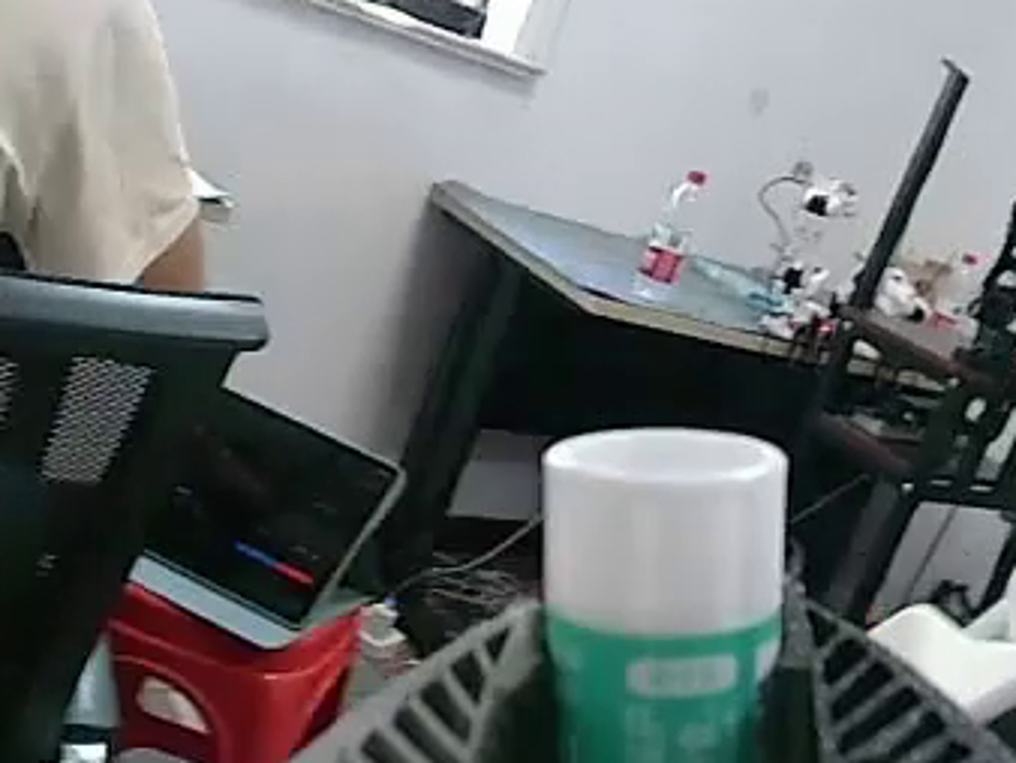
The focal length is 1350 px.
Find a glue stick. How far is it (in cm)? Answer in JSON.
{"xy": [662, 515], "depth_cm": 11.0}
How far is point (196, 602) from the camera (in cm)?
133.9
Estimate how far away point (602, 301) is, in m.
2.145
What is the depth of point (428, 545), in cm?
258.4
